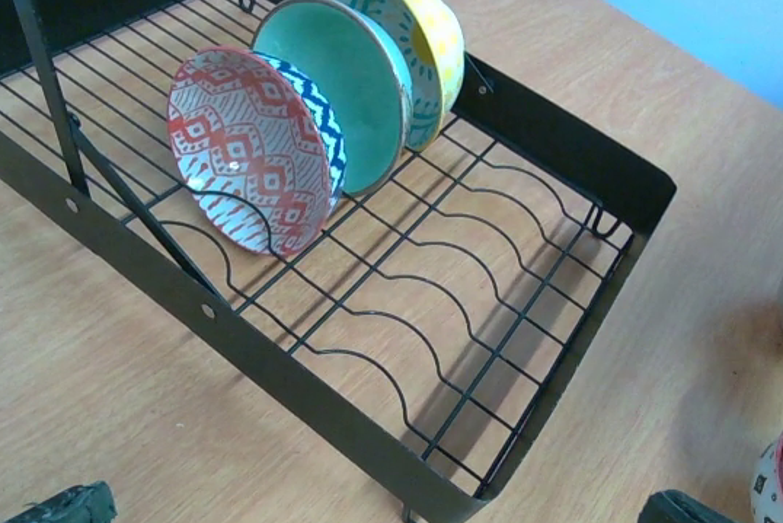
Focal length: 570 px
Operator: Is it false that the rack at 510,229 sits right of the photo's centre?
(1) no
(2) yes
Robot: 1
Operator: Where would the rack at 510,229 land, top or bottom, once the image is given a quarter-turn counterclockwise?
(1) top
(2) bottom
Robot: 1
